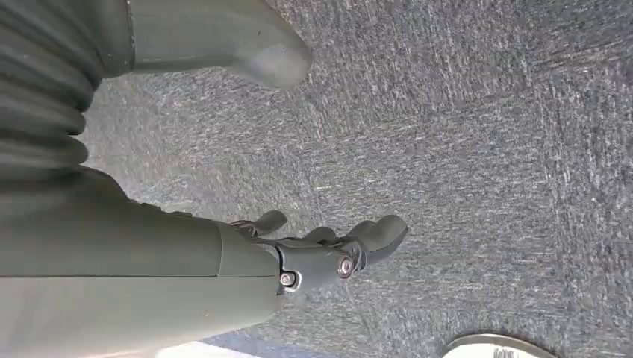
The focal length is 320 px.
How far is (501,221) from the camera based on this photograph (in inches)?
22.25

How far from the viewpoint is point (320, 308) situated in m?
0.852

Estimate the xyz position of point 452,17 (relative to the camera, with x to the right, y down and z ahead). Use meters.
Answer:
(0.208, -0.252, 0.493)

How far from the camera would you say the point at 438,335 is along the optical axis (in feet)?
2.316

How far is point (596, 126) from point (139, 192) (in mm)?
1159

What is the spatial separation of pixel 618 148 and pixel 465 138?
0.661 ft

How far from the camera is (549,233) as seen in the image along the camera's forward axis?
536 mm

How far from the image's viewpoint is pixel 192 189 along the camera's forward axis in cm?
91.8

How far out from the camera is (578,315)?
0.560m

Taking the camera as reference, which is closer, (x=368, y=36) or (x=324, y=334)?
(x=368, y=36)

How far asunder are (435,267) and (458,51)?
409 millimetres

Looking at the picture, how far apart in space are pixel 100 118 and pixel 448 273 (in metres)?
1.070

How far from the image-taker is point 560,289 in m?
0.558

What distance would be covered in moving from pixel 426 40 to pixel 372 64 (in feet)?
0.317

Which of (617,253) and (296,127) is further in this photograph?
(296,127)

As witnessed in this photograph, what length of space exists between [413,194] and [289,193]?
0.285 m

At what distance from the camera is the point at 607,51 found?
0.426m

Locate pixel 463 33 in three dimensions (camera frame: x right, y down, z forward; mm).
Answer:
(225, -227, 494)

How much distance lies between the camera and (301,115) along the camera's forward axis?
67.4 centimetres

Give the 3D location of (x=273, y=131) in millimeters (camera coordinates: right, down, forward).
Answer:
(-97, -110, 719)
